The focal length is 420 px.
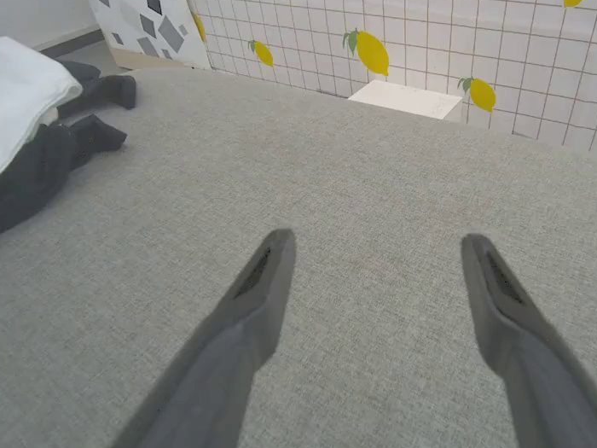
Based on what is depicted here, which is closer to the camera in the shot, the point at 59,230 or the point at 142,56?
the point at 59,230

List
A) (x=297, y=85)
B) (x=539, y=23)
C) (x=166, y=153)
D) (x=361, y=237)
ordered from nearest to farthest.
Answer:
(x=361, y=237)
(x=166, y=153)
(x=539, y=23)
(x=297, y=85)

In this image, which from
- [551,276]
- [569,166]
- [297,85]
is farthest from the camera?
[297,85]

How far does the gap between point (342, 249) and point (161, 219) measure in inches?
4.78

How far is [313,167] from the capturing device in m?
0.304

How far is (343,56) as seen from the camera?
958 mm

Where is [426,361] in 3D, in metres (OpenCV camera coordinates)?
(0.054, 0.058, 0.173)

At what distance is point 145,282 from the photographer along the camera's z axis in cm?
23.9

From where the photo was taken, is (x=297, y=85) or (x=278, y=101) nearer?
(x=278, y=101)

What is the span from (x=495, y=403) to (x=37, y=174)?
12.40 inches

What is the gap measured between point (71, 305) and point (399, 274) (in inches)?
6.72

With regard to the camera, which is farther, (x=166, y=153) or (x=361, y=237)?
(x=166, y=153)

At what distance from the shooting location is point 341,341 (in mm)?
188

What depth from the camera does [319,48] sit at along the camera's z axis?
990 mm

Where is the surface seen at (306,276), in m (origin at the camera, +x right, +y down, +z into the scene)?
(0.005, 0.027, 0.221)

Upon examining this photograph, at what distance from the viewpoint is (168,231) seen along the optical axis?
27.0 centimetres

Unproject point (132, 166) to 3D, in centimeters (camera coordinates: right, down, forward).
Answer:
(-12.5, -4.4, 34.1)

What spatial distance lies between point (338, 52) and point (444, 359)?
0.913 meters

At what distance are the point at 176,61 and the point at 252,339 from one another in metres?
1.482

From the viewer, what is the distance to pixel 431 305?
19.4 cm

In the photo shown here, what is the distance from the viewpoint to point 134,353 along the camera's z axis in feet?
0.674

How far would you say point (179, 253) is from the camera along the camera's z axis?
0.253m

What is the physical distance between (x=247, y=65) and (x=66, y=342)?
1.099 metres
